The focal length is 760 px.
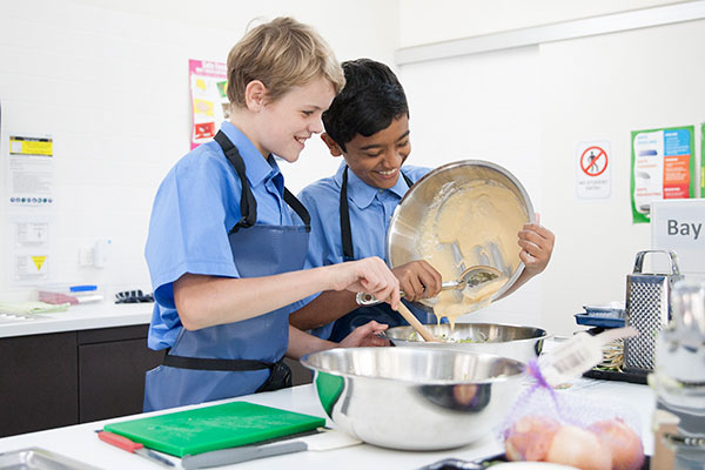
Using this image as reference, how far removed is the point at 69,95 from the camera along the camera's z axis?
328cm

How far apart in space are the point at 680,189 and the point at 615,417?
10.1 feet

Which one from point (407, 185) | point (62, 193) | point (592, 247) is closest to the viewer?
point (407, 185)

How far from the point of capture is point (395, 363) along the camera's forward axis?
50.2 inches

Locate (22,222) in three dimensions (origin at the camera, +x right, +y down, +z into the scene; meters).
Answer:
(-1.36, -0.05, 3.13)

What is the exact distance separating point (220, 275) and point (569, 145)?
10.0ft

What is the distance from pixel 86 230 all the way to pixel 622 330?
279cm

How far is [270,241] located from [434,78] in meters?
3.33

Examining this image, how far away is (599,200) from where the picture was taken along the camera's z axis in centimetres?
397

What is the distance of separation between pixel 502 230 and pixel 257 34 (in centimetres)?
79

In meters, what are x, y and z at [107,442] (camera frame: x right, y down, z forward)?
(-0.37, 0.32, 1.15)

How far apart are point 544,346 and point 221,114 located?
236cm

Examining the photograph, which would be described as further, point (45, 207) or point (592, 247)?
point (592, 247)

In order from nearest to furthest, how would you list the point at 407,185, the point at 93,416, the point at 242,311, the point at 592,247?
the point at 242,311 → the point at 407,185 → the point at 93,416 → the point at 592,247

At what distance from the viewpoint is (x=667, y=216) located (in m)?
1.87

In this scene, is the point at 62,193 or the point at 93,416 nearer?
the point at 93,416

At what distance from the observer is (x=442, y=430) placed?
1029 millimetres

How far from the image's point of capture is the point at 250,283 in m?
1.43

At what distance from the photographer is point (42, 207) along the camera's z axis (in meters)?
3.18

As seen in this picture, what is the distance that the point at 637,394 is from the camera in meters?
1.44

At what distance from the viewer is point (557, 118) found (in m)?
4.11

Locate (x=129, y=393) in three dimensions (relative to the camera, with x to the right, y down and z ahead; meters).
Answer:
(-0.83, 0.59, 2.83)
